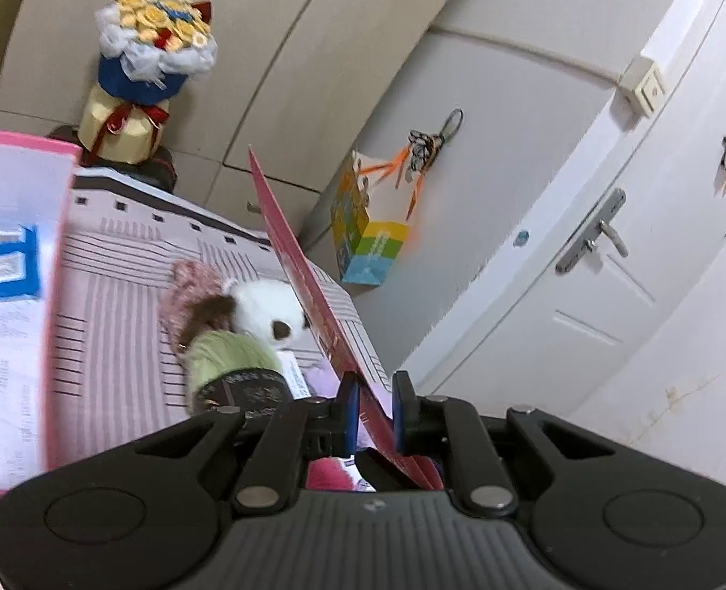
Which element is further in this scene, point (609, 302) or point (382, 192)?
point (609, 302)

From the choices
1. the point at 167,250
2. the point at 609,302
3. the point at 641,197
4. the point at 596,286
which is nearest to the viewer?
the point at 167,250

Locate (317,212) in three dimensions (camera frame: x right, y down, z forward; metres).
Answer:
(-0.148, -0.266, 1.265)

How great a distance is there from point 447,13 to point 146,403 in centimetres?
123.7

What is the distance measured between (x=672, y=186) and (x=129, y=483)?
3.470 feet

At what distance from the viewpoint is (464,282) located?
743mm

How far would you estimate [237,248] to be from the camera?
20.29 inches

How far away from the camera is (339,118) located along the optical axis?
1070 millimetres

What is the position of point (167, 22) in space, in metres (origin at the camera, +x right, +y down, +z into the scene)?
(-0.355, -0.487, 0.528)

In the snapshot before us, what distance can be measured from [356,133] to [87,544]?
1208 millimetres

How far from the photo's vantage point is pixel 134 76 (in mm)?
539

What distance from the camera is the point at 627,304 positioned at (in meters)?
0.974

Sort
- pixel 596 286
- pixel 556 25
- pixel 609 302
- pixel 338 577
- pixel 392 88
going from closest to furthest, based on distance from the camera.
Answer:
pixel 338 577
pixel 556 25
pixel 596 286
pixel 609 302
pixel 392 88

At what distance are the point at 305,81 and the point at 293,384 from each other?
2.901 ft

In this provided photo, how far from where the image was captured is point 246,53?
828 millimetres

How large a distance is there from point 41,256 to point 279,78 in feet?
2.735

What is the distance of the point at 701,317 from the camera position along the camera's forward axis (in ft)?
3.401

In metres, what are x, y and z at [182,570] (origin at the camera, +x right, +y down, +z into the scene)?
(-0.025, 0.038, 0.041)

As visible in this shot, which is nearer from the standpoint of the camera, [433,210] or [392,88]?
[433,210]

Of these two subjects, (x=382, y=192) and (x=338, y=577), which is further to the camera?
(x=382, y=192)

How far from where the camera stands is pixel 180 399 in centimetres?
29.2

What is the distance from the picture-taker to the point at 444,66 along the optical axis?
93.1 cm

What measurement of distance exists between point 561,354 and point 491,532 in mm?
1122
